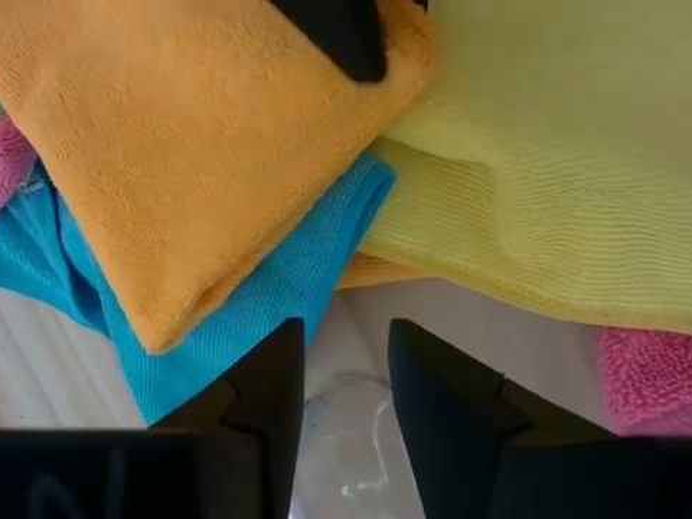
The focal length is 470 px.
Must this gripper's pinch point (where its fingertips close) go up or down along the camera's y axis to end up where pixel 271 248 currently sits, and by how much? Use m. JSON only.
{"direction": "up", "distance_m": 0.024}

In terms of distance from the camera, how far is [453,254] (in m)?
0.160

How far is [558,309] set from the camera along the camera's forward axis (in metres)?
0.150

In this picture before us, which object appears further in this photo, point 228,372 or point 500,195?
point 500,195

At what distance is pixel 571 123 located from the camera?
0.419 ft

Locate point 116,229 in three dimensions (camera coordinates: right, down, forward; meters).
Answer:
(-0.088, -0.011, 0.172)

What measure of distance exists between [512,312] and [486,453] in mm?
132

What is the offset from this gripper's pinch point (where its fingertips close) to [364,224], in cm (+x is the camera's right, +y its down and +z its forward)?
(0.4, -3.2, 4.8)

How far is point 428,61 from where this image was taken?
125mm

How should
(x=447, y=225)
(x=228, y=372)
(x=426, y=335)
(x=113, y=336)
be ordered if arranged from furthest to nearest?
(x=113, y=336), (x=447, y=225), (x=426, y=335), (x=228, y=372)

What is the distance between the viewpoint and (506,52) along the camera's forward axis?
13.6 centimetres

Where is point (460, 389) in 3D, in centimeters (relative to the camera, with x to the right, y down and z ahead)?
(1.7, 2.0, 7.1)

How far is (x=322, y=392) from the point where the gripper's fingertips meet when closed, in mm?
130

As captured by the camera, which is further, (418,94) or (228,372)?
(418,94)

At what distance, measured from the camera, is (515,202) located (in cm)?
13.7

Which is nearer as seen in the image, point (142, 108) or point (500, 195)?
point (500, 195)

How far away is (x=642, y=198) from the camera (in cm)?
12.6

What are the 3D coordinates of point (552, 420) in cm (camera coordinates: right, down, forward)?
(2.7, 2.1, 6.4)

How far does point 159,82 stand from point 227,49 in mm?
32

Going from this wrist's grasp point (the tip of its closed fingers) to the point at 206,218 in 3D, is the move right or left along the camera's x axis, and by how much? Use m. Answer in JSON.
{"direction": "left", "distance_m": 0.050}

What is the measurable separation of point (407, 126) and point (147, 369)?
0.519 ft

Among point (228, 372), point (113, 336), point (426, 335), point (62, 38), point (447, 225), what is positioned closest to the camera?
point (228, 372)

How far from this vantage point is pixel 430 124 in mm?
132

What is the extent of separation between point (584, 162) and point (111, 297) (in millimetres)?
194

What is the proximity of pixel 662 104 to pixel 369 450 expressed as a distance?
0.182 meters

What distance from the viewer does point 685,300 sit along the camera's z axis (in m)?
0.135

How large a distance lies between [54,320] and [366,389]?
0.218 metres
